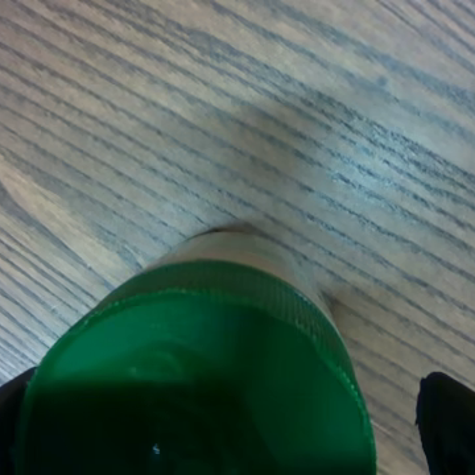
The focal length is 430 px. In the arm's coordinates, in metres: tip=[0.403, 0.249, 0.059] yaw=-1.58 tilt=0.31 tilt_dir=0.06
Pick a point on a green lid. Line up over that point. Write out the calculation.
Green lid: at (194, 381)
Going straight down, the gripper lands at: (247, 392)
Gap right in the image ≈ -0.008 m
Gap up in the image ≈ 0.013 m
Image right, in the arm's axes = (cos(yaw), sin(yaw)) = (cos(-1.58), sin(-1.58)) = (-0.009, -1.000)
Image up, in the arm's axes = (-sin(yaw), cos(yaw)) = (1.000, -0.009)
Move = gap right × image right + gap up × image up = -0.008 × (-0.009, -1.000) + 0.013 × (1.000, -0.009) = (0.013, 0.008) m
Target = tip + move = (0.403, 0.249) + (0.013, 0.008) = (0.416, 0.257) m
Distance to move = √(0.013² + 0.008²) = 0.015 m
Lined up already (within 0.02 m)? 0.015 < 0.02, so yes
